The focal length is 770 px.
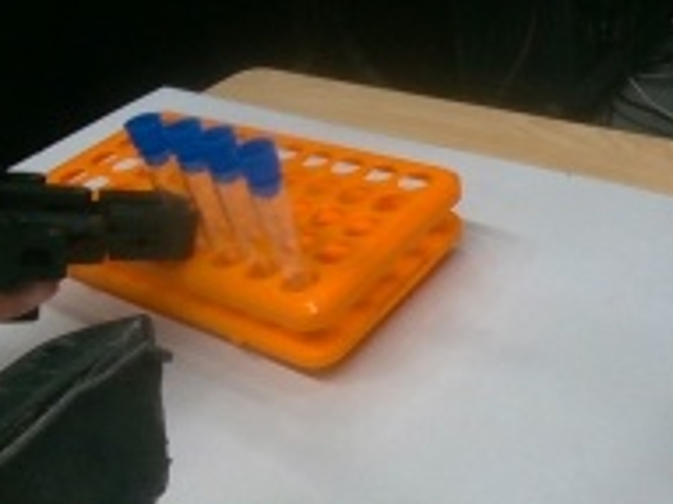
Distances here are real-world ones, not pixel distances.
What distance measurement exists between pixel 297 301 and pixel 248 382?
0.195 ft

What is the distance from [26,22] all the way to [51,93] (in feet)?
0.356

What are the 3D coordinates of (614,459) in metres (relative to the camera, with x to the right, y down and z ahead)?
(0.108, 0.081, 0.281)

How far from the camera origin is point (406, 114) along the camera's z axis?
615 millimetres

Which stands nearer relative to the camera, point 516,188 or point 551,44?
point 516,188

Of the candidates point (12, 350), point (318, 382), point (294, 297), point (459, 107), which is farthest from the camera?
point (459, 107)

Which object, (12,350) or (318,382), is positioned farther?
(12,350)

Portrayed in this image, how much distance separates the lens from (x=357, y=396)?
34.3cm

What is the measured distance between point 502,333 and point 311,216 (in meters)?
0.110

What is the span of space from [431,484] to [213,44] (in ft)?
4.650

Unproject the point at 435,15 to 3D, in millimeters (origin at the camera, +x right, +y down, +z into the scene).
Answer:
(221, -516, 1700)

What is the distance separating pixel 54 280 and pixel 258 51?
1.439 m

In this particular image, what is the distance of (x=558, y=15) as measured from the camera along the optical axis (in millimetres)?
1571

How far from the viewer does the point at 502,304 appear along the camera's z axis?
0.372m

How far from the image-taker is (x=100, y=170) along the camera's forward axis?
48.1 centimetres

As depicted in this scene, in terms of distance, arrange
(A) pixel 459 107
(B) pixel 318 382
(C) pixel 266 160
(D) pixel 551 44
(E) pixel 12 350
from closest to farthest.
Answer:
(C) pixel 266 160 → (B) pixel 318 382 → (E) pixel 12 350 → (A) pixel 459 107 → (D) pixel 551 44

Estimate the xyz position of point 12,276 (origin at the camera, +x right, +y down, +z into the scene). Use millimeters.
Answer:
(-123, 10, 317)

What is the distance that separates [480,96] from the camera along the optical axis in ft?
5.712

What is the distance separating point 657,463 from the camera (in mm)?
275

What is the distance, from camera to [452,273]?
0.402 meters

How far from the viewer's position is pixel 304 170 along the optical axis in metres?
0.426

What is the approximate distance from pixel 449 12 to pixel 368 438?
4.888 ft
